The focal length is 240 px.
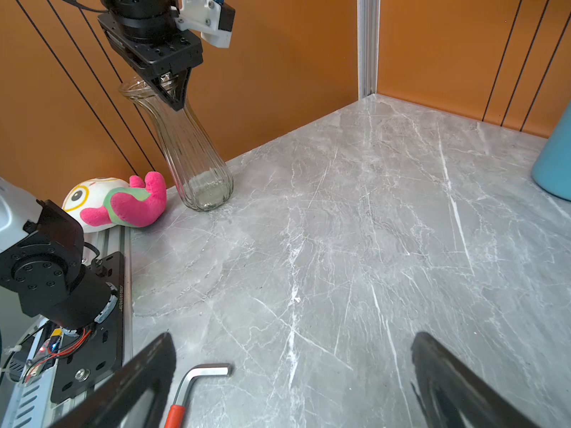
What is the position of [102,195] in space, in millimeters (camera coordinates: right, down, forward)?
(-332, -33, 447)

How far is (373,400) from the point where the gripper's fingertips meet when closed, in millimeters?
179

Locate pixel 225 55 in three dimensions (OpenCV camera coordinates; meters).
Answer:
(-0.136, -0.336, 0.538)

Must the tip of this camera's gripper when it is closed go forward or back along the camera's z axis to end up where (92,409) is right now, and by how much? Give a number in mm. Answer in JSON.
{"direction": "back", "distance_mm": 32}

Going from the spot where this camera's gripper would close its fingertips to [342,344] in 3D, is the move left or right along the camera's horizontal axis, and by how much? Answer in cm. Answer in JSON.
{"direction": "right", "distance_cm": 5.8}

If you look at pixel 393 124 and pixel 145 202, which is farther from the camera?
pixel 393 124

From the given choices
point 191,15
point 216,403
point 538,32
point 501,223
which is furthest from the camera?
point 538,32

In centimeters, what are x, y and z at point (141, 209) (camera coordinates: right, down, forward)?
(-25.3, -0.9, 43.2)

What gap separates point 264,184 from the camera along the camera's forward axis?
48.8cm

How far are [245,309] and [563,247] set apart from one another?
38.3 centimetres

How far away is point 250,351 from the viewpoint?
0.270 metres

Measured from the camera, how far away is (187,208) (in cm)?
48.6

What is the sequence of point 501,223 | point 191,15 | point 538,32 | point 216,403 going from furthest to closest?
1. point 538,32
2. point 501,223
3. point 191,15
4. point 216,403

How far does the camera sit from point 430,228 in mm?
328

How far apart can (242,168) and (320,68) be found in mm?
363

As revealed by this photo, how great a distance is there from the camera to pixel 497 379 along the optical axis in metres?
0.206

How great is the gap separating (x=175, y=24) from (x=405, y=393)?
0.422 meters

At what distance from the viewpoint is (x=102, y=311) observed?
32.9cm

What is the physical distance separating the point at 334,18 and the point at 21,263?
0.749 metres

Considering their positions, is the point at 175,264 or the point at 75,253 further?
the point at 175,264

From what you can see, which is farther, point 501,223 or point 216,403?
point 501,223

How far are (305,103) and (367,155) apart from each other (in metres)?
0.300

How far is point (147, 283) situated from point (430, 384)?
1.274 ft

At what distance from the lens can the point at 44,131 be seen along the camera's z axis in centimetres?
46.6

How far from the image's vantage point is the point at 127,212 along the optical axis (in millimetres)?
411

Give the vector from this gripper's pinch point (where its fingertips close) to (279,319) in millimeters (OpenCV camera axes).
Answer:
(-8, 69, 191)

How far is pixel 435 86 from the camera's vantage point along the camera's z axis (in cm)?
57.0
